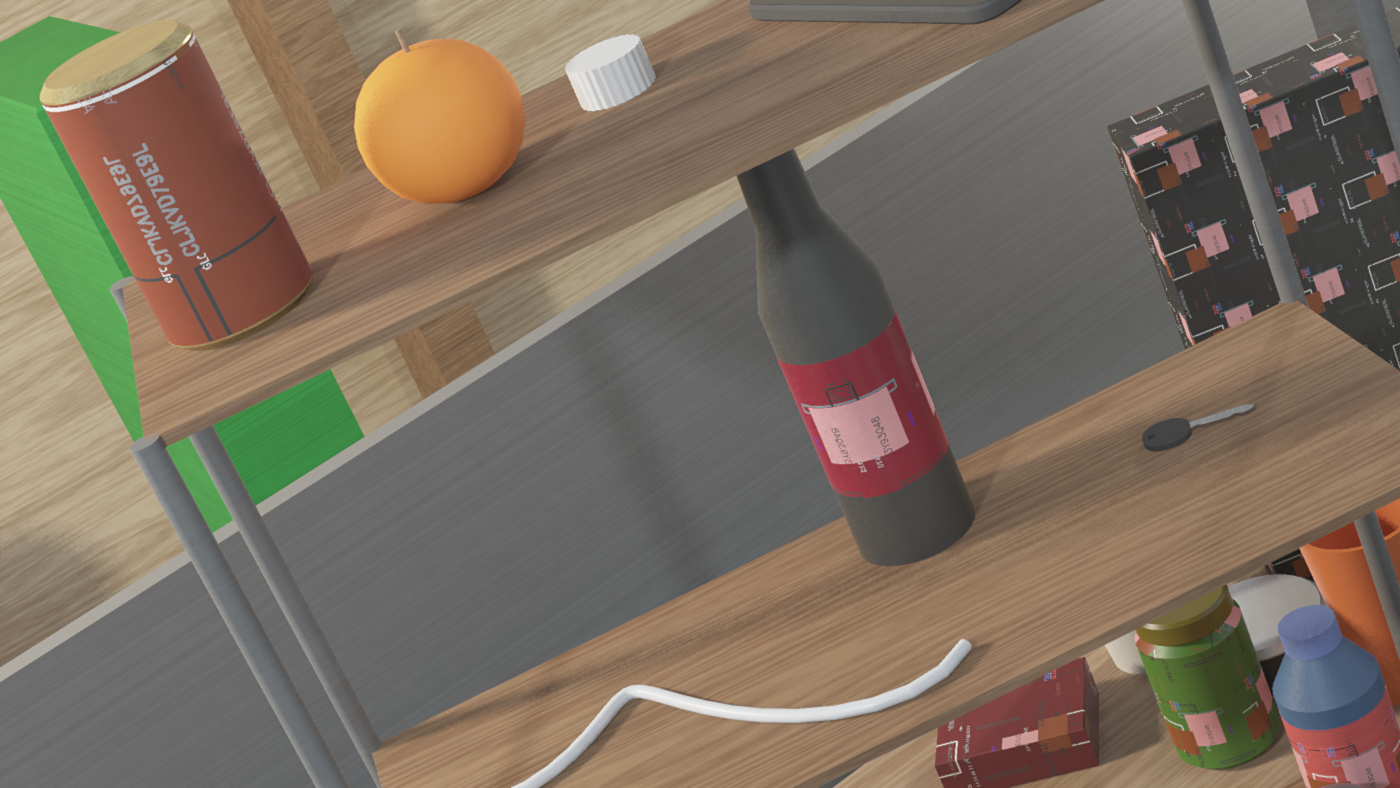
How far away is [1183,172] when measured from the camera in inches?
59.78

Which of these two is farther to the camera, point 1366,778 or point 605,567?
point 605,567

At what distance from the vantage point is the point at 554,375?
1.82m

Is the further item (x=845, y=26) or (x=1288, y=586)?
(x=1288, y=586)

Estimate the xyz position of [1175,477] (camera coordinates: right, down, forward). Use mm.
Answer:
(223, 39, 1258)

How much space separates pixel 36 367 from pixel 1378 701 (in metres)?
2.73

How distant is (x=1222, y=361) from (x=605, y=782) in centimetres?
37.9

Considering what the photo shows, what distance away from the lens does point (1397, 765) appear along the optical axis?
4.586ft

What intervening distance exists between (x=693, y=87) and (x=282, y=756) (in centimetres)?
77.6

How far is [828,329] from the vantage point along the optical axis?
1.23 m

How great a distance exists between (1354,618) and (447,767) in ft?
1.71

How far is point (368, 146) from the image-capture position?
3.653 feet

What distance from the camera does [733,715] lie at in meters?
1.22

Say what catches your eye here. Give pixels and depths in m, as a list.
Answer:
- cap [610,72]: 1.162 m

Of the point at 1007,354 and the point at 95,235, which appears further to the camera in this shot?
the point at 95,235

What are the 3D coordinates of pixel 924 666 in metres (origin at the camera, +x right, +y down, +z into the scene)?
(0.100, 0.122, 1.199)

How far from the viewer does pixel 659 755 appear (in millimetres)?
1219

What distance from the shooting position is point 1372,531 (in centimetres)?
142.1
